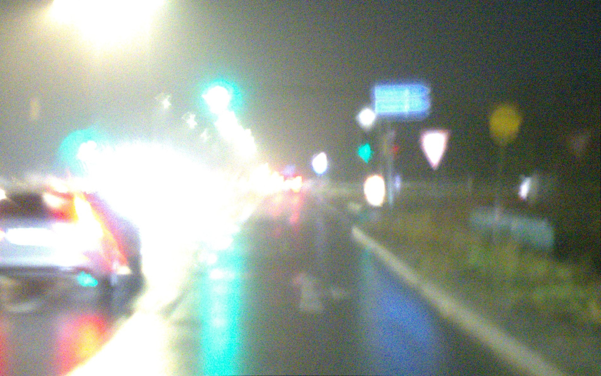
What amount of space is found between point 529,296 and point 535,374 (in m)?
2.97

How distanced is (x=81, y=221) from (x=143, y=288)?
179 centimetres

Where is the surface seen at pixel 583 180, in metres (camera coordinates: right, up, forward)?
(9.11, 0.12, 34.30)

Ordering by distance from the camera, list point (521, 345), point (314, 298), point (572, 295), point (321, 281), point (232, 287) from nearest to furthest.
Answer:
point (521, 345), point (572, 295), point (314, 298), point (232, 287), point (321, 281)

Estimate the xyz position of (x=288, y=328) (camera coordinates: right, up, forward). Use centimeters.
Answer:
(-10, -145, 1083)

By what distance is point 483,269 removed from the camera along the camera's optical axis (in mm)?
14958

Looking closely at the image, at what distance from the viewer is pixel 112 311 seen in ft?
40.5

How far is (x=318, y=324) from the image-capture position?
1117 cm

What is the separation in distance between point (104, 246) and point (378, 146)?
1432 inches

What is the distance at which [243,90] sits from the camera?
5009 cm

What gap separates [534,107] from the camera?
19.0 metres

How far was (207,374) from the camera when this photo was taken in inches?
328

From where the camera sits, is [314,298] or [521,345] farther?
[314,298]

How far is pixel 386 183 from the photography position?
46.9 m

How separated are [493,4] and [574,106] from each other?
12254 mm

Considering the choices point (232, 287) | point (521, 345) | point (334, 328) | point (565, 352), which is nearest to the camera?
point (565, 352)

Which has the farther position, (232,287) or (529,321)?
(232,287)

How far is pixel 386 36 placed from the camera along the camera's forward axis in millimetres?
48416

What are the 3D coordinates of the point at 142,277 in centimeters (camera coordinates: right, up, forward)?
(-229, -136, 1578)

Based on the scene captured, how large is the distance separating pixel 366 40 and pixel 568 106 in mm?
13917

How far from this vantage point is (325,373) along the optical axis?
27.5 feet

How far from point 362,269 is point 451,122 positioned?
7.77m
